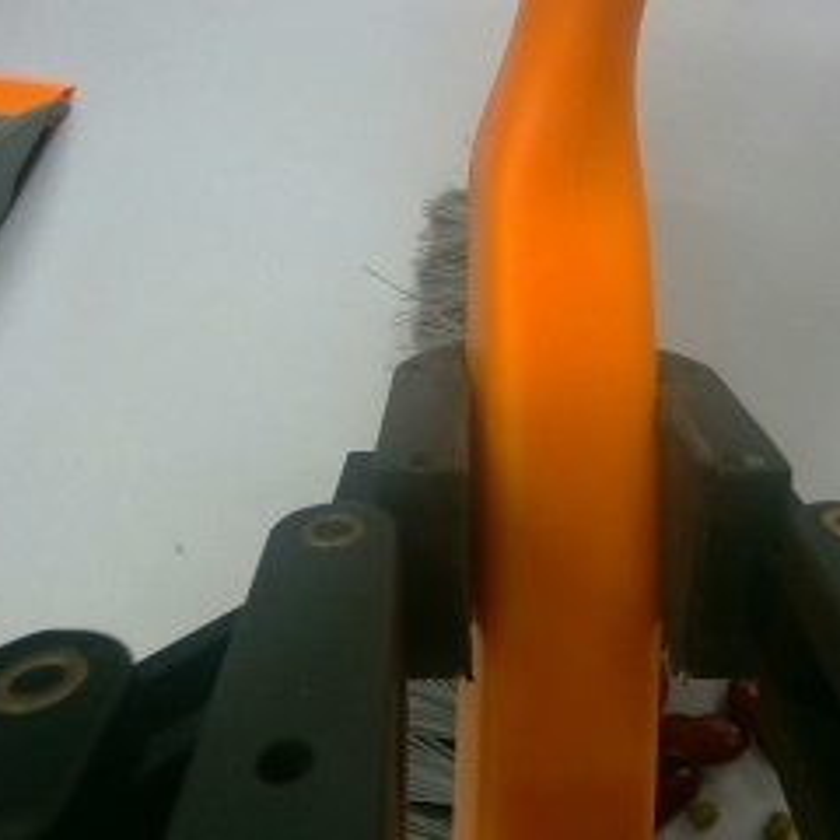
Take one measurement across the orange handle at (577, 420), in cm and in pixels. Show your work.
True size ≈ 2.0 cm
Opposite edges: (475, 418), (654, 422)
Size in the image = √((654 − 475)² + (422 − 418)²) = 179 px
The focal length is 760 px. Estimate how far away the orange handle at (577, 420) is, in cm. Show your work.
Distance from the camera = focal length × true size / size in the image = 760 × 2.0 / 179 = 8.5 cm
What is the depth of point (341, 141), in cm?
18.8
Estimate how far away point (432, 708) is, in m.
0.13
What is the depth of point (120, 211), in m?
0.21
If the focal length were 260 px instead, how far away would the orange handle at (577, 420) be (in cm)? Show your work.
Distance from the camera = focal length × true size / size in the image = 260 × 2.0 / 179 = 2.9 cm
